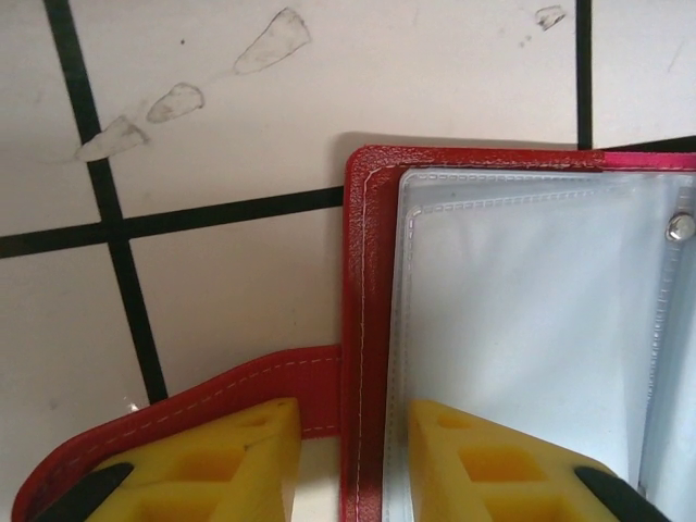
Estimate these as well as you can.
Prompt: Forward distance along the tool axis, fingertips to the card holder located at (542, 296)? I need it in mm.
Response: 12 millimetres

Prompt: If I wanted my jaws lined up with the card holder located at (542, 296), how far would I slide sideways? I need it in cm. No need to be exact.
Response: Right 4 centimetres

